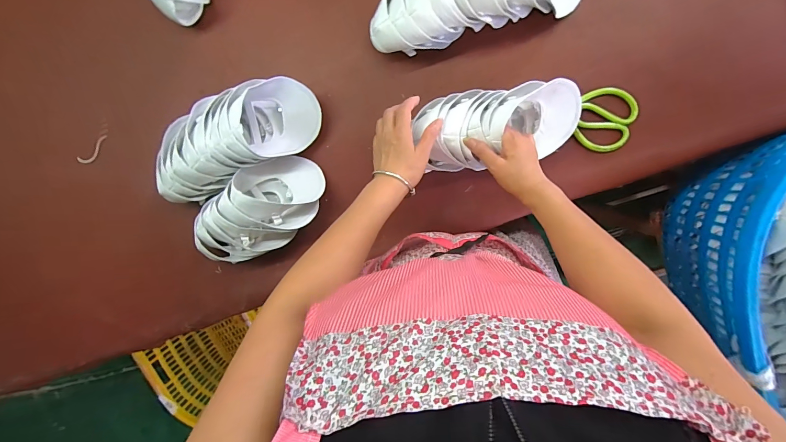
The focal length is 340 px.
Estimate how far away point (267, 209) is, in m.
0.558
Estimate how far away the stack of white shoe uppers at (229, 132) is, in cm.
58.9
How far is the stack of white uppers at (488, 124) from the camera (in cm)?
54.7
